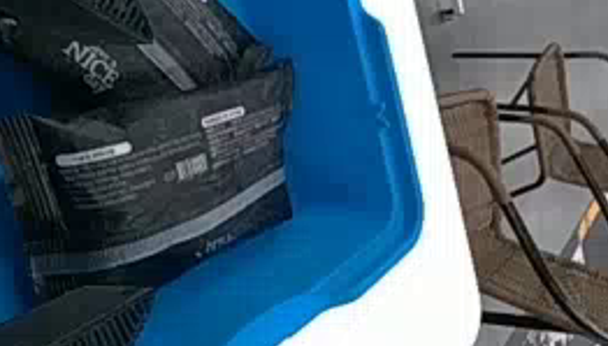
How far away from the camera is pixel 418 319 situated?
40.3cm

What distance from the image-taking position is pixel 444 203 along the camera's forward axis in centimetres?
44.6

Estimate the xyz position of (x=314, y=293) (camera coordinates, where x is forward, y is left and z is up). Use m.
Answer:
(0.208, -0.004, -0.050)

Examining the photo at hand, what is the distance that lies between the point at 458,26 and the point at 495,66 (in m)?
0.383

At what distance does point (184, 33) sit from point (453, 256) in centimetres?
32.3

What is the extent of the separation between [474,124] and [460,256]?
896mm

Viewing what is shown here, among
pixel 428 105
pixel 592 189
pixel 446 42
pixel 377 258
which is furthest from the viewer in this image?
pixel 446 42

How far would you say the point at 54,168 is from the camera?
0.168 meters

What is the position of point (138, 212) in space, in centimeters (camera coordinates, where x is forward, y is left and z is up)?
(18.4, 6.0, -1.4)

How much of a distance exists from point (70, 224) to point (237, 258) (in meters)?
0.085

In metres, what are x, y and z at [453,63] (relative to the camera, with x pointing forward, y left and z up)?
(2.108, -0.638, 0.465)

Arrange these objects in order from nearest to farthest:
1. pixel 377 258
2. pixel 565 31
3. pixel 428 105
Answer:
1. pixel 377 258
2. pixel 428 105
3. pixel 565 31

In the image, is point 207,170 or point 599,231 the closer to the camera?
point 207,170

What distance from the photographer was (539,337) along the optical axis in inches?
96.74

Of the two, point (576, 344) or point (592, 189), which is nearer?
point (592, 189)

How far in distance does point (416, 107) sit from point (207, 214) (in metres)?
0.258

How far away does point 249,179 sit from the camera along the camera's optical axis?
0.240 metres

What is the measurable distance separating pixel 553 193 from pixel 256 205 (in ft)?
10.206

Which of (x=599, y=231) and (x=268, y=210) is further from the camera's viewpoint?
(x=599, y=231)

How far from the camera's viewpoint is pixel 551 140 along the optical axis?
63.81 inches

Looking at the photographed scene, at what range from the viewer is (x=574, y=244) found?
10.399 ft

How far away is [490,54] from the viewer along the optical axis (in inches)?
78.27

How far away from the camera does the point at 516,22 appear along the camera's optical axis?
2.713 m
